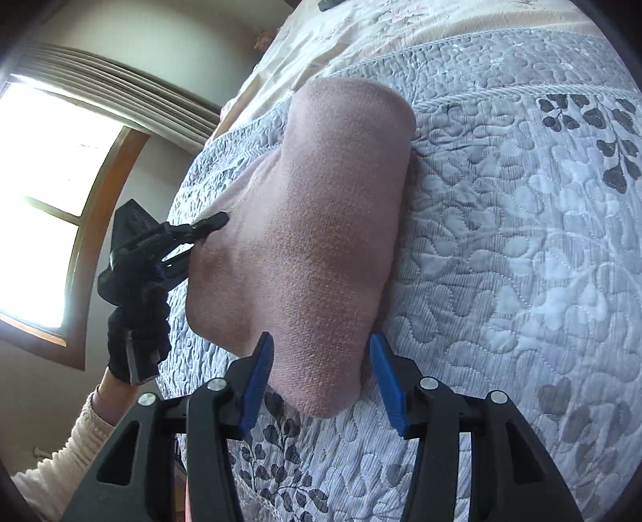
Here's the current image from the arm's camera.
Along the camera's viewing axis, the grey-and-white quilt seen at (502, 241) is fourteen centimetres out.
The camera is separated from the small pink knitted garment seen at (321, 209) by sixteen centimetres.
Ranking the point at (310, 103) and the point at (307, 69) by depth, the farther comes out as the point at (307, 69).
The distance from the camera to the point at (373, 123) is sixteen centimetres.
